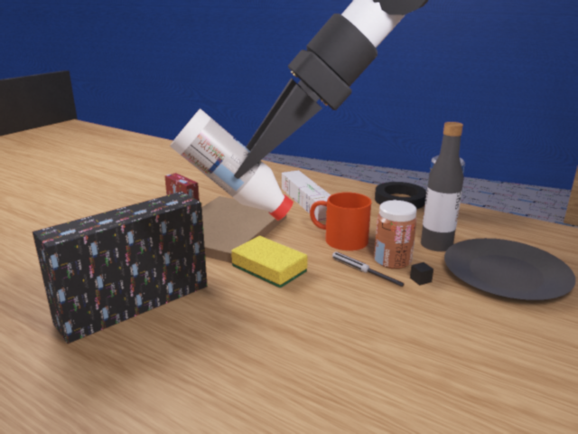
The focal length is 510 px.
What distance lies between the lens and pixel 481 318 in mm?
747

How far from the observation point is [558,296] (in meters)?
0.774

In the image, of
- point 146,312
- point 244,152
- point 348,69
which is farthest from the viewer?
point 146,312

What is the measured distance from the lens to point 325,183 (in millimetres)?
1258

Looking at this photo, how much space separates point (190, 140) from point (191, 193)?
0.521m

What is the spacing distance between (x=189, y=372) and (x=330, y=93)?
1.257 ft

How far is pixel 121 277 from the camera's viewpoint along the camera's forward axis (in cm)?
71.0

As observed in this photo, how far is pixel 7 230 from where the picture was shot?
1.007 m

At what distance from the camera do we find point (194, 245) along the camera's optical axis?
2.549 ft

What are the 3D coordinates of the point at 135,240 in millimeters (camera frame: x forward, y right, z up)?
(705, -214, -32)

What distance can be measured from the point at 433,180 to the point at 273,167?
558 millimetres

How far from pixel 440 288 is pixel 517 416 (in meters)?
0.267

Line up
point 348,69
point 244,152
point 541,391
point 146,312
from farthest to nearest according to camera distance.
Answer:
point 146,312 > point 541,391 > point 244,152 > point 348,69

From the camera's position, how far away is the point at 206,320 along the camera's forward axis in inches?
29.10

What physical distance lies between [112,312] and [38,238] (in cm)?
14.6

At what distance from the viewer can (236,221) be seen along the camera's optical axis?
1.002 meters

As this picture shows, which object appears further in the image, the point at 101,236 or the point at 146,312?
the point at 146,312

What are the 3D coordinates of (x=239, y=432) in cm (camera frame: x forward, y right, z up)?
(55.4, -5.4, -23.5)

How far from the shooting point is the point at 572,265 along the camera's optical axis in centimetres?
89.2

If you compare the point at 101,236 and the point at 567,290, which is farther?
the point at 567,290

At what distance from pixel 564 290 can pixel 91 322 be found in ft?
2.324

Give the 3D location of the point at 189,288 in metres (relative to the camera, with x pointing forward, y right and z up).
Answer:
(0.797, -0.157, -0.113)

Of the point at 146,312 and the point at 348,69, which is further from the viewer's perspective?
the point at 146,312
